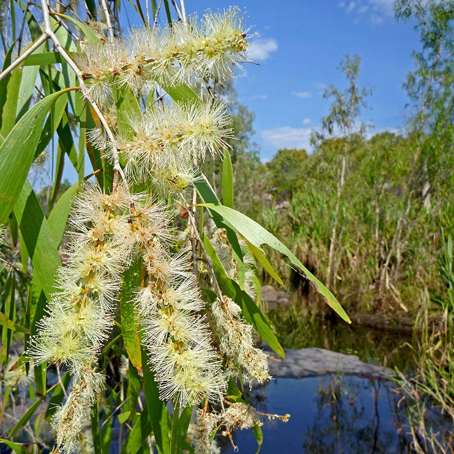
Lengthwise, the cream bottlebrush flower spike at pixel [84, 305] comes in at around 12.8 centimetres.
Along the camera's viewing axis, the cream bottlebrush flower spike at pixel [84, 305] is 27.6 centimetres out.
